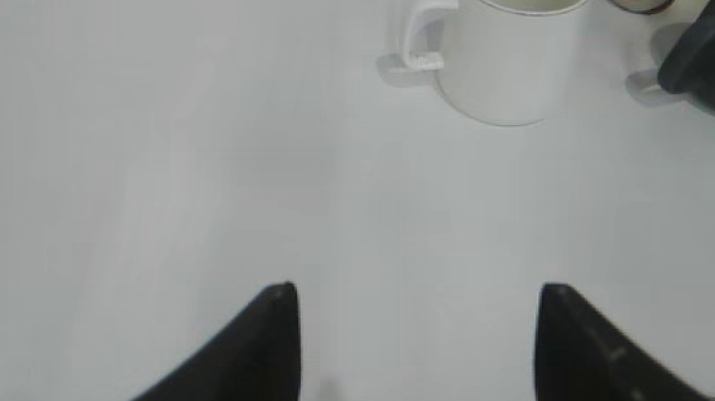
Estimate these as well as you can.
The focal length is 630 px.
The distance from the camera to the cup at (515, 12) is 35.7 centimetres.
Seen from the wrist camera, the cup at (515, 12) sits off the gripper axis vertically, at 2.4 centimetres up.
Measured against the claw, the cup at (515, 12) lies right.
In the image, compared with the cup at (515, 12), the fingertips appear lower.
